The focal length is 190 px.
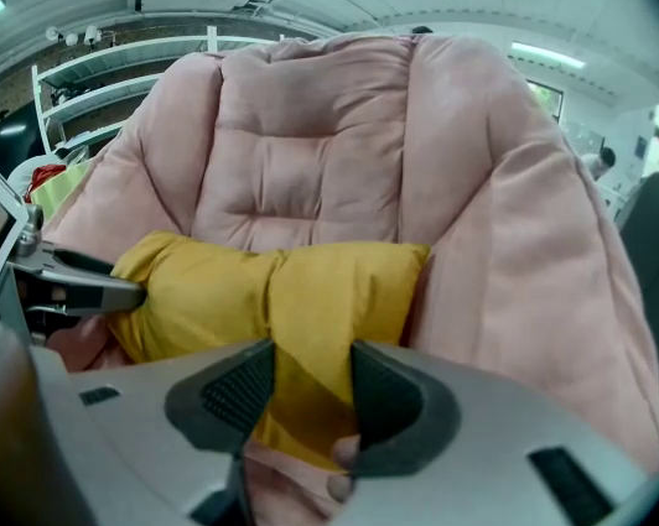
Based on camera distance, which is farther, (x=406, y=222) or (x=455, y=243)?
(x=406, y=222)

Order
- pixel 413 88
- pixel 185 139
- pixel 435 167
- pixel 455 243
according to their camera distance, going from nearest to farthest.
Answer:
pixel 455 243, pixel 435 167, pixel 413 88, pixel 185 139

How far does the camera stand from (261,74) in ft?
0.68

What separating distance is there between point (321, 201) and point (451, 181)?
16.9cm

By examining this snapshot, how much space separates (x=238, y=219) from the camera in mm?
281

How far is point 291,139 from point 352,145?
10.7cm

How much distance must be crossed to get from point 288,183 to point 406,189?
0.558 feet

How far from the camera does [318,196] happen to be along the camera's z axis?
0.856 ft

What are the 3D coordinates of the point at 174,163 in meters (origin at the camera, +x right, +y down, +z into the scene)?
(-0.259, -0.161, 0.226)

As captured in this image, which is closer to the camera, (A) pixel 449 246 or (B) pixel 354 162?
(A) pixel 449 246

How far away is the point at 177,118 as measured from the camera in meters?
0.20

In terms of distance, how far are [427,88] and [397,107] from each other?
2.11 inches

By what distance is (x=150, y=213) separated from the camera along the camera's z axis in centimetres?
21.0

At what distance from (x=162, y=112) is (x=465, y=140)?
1.454 feet

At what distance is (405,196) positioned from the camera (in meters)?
0.21

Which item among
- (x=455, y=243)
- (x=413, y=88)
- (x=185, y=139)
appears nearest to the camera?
(x=455, y=243)

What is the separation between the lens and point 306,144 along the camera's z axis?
262 millimetres

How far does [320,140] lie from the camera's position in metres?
0.26

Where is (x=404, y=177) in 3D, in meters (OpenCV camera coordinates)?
(0.098, -0.109, 0.219)

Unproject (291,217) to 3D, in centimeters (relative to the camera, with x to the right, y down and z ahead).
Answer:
(-6.0, -7.3, 28.7)

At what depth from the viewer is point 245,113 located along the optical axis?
0.24 meters

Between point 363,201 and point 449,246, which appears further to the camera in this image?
point 363,201

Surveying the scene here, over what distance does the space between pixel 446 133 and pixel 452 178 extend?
5.4cm
